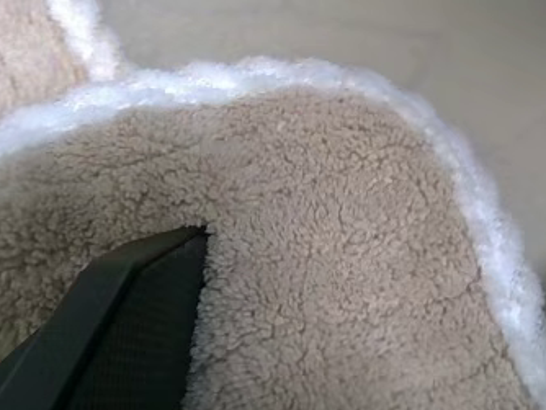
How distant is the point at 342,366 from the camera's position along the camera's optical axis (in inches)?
3.57

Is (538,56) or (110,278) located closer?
(110,278)

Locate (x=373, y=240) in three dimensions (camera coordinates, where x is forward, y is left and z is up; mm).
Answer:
(99, -16, -6)

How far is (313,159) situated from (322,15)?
0.031m

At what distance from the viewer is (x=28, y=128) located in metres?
0.107

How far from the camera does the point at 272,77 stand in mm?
112

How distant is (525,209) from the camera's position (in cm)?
10.1

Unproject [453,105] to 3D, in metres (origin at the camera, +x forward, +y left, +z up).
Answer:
(0.109, -0.031, 0.017)

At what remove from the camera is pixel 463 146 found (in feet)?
0.344

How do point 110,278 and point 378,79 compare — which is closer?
point 110,278

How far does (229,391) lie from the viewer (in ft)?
0.285

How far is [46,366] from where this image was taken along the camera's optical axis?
0.066 meters

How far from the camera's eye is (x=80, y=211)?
0.095 m

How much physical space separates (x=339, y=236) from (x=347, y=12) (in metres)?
0.046

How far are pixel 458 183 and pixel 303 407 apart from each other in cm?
4.2

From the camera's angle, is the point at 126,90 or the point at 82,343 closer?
the point at 82,343

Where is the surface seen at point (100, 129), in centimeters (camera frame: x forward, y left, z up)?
(10.6, 2.7, 1.2)

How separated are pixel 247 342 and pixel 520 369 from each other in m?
0.039

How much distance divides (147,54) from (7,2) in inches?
1.08

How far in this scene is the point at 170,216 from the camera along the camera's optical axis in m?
0.098
